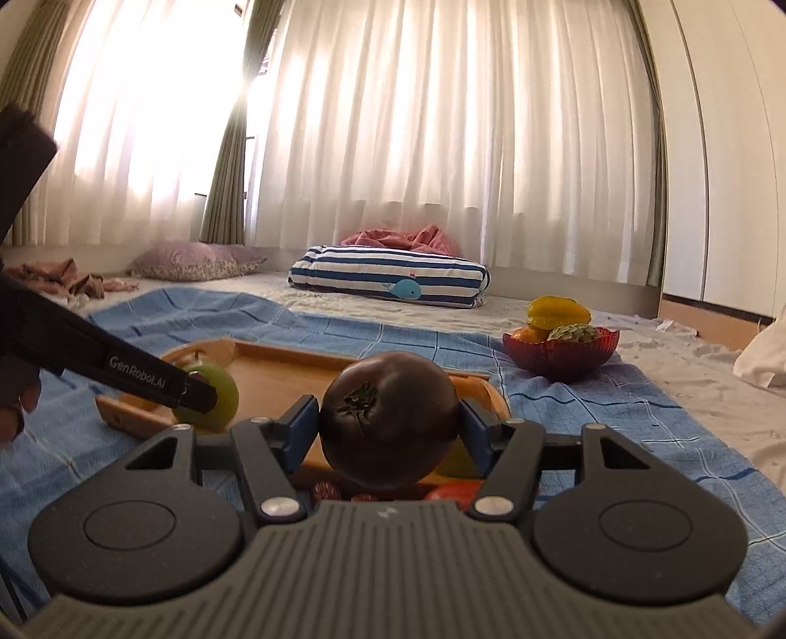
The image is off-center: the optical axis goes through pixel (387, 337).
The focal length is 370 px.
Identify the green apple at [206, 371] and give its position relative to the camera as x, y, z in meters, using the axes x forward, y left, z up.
0.263, 0.145, -0.046
